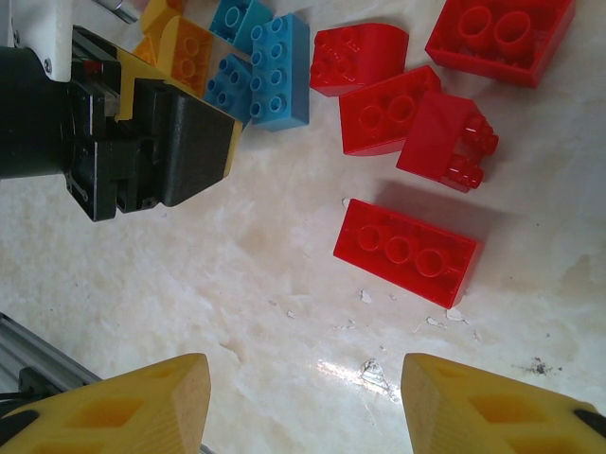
Left or right of the claw is the long red brick at 407,251?
right
How far ahead of the fingertips, along the gripper's axis, is the long red brick at 407,251 in cm? Round it.
8 centimeters
